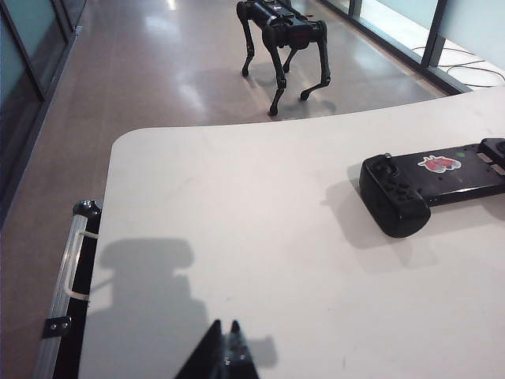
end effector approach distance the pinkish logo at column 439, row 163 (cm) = 34.4
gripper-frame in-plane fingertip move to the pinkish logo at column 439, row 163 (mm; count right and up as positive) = (+229, -108)
